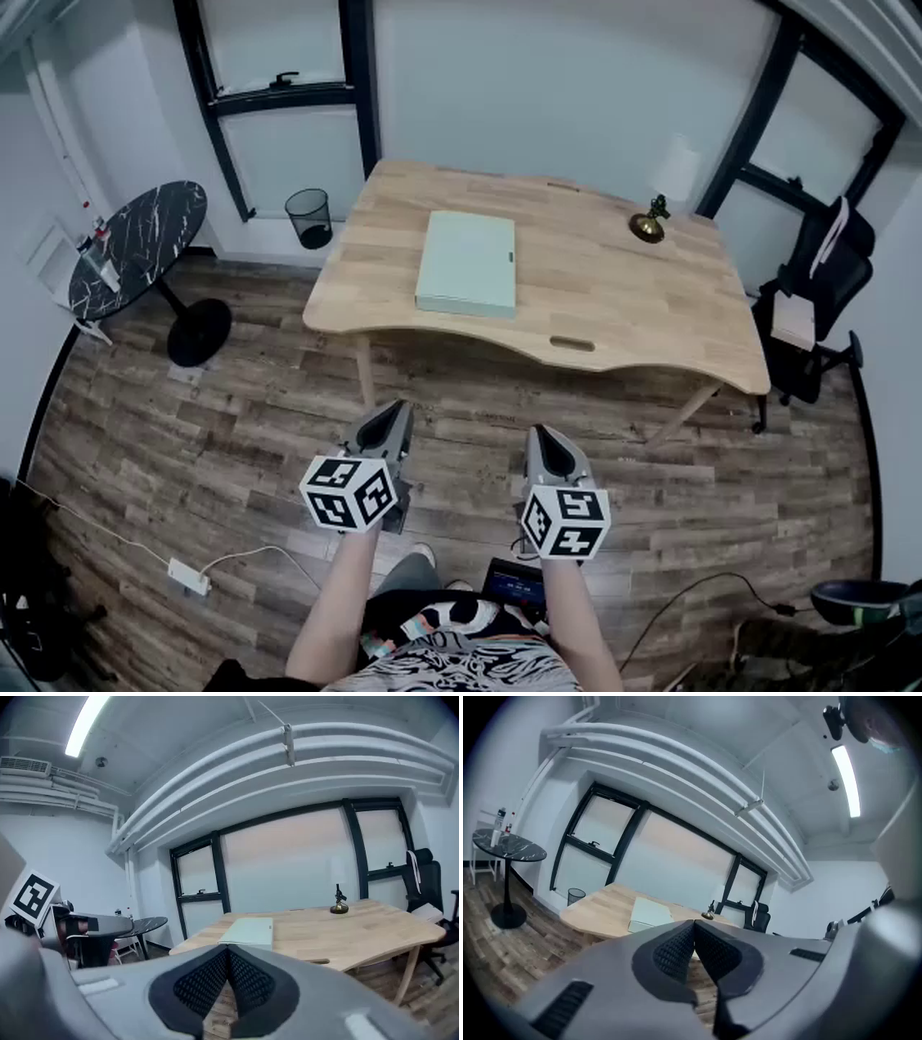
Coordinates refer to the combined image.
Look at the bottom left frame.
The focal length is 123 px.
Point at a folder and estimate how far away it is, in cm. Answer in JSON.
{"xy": [248, 931], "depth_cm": 60.5}
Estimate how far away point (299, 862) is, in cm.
122.9
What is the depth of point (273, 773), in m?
0.842
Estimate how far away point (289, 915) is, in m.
0.857
